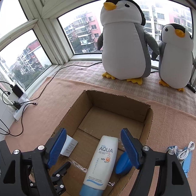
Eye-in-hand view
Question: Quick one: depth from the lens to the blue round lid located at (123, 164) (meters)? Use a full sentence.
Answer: From the lens, the blue round lid located at (123, 164) is about 0.125 m away.

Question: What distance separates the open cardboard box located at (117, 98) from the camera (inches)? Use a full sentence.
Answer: The open cardboard box located at (117, 98) lies at roughly 7.9 in from the camera.

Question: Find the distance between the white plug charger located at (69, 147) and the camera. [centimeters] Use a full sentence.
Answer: Seen from the camera, the white plug charger located at (69, 147) lies at a depth of 18.3 cm.

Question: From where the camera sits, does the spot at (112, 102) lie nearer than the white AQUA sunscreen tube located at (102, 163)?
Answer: no

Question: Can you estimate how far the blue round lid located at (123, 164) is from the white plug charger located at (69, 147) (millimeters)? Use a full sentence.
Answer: The real-world distance between the white plug charger located at (69, 147) and the blue round lid located at (123, 164) is approximately 123 mm.

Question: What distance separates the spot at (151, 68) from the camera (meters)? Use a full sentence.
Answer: The estimated depth of the spot at (151, 68) from the camera is 0.330 m.

